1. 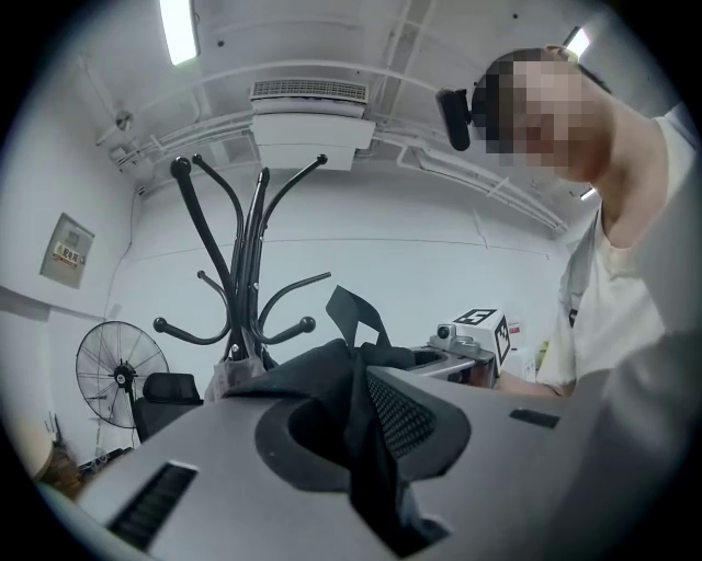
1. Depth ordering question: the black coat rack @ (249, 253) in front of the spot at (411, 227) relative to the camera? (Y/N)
Y.
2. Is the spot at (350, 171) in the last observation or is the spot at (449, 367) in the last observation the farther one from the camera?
The spot at (350, 171) in the last observation is farther.
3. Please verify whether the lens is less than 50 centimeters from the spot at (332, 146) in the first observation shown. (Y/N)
N.
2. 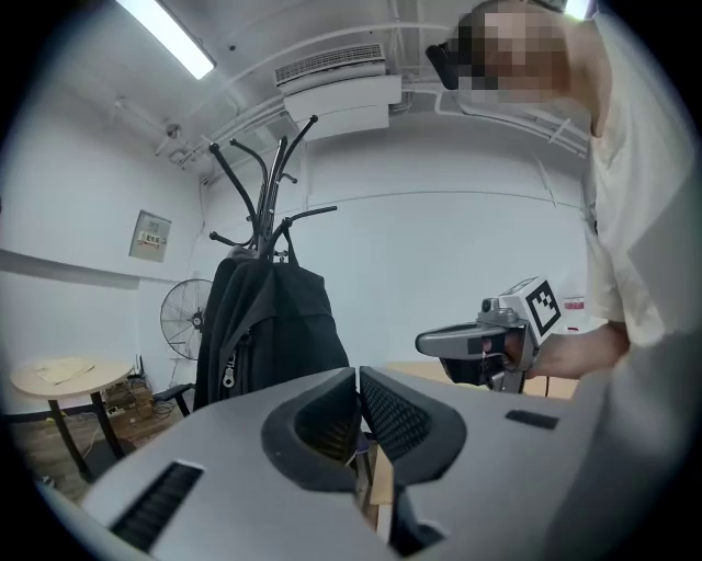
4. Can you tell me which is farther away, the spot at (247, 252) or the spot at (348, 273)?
The spot at (348, 273) is further.
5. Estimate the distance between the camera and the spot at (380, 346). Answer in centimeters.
I'd estimate 123 centimeters.
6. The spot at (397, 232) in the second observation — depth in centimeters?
It's roughly 128 centimeters from the lens.
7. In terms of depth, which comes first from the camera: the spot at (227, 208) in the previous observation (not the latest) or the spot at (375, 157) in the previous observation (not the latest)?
The spot at (227, 208) in the previous observation (not the latest), it seems.
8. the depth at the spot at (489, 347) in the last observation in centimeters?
The depth is 15 centimeters.
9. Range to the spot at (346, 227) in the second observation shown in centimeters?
About 138 centimeters from the camera.
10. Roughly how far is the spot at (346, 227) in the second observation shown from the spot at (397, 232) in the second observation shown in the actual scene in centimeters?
Around 44 centimeters, point to point.
